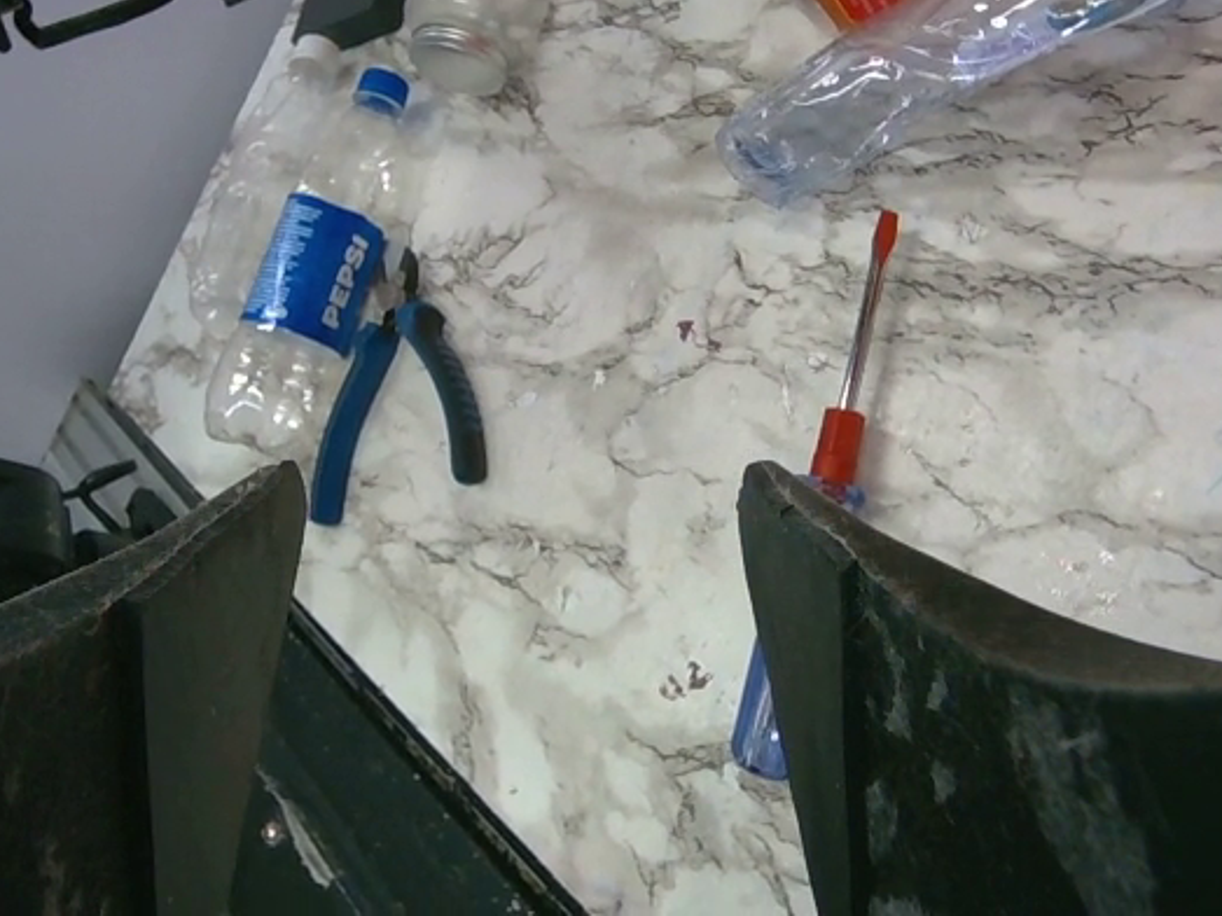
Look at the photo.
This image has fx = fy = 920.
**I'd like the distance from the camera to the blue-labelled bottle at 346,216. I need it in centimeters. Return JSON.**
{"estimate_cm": 51.1}

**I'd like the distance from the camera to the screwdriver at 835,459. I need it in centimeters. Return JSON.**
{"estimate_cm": 29.9}

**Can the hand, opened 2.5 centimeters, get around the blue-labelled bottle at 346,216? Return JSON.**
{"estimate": false}

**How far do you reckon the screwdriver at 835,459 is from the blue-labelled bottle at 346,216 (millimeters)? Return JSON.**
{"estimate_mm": 318}

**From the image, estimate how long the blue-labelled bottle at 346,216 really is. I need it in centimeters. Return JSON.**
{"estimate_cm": 22.8}

